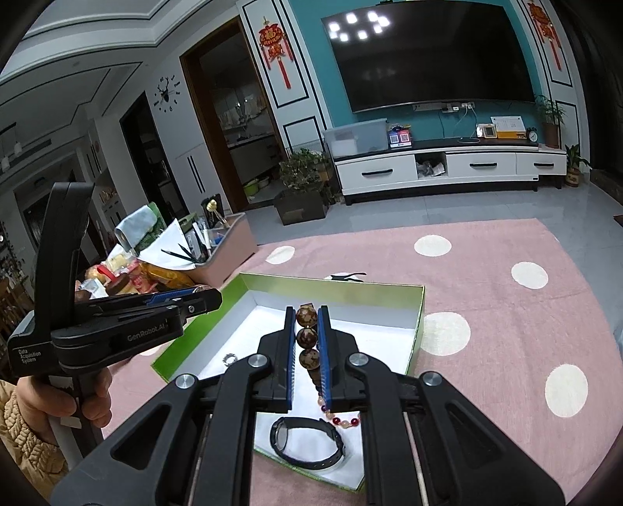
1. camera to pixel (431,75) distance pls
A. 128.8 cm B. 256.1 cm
A
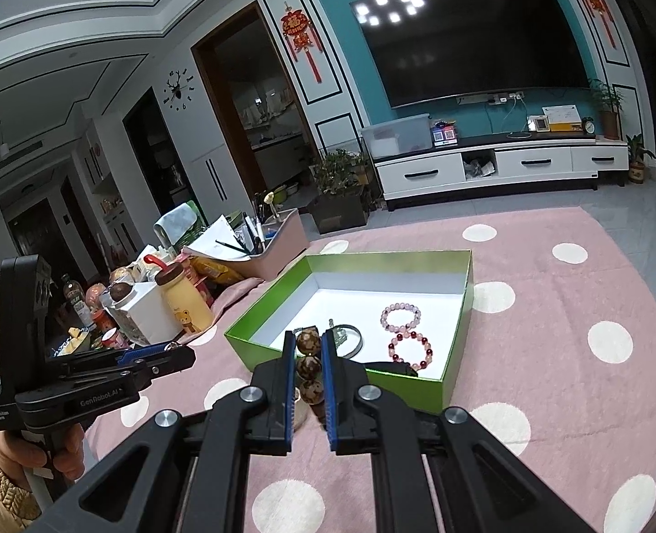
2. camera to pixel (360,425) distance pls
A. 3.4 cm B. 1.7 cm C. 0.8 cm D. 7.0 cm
D
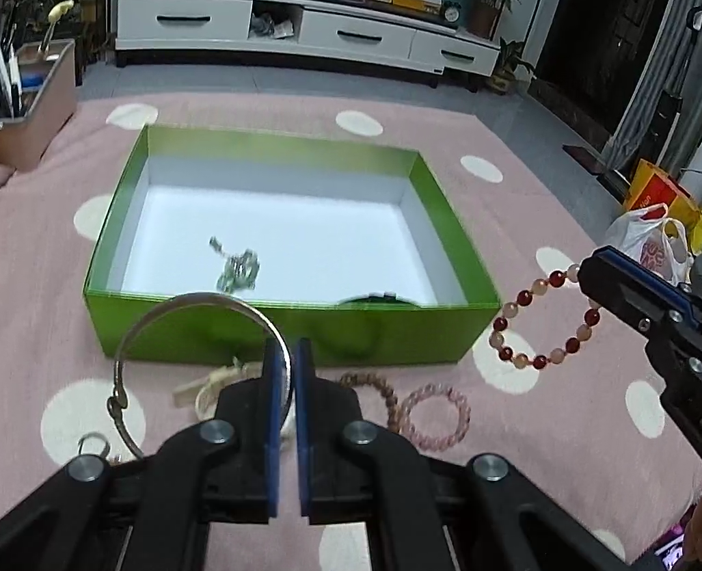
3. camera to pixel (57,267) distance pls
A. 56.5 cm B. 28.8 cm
B
